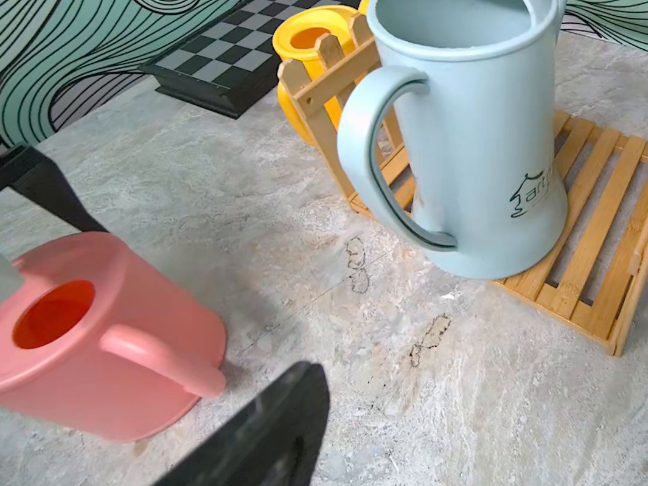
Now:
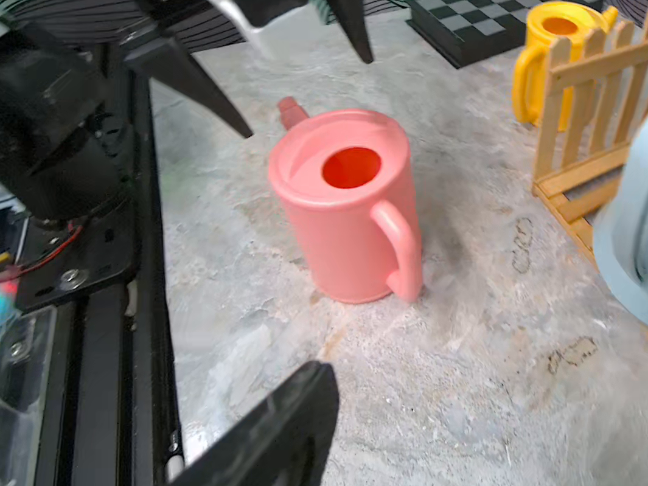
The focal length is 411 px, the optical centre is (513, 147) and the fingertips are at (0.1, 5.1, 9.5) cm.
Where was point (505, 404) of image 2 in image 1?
[380, 421]
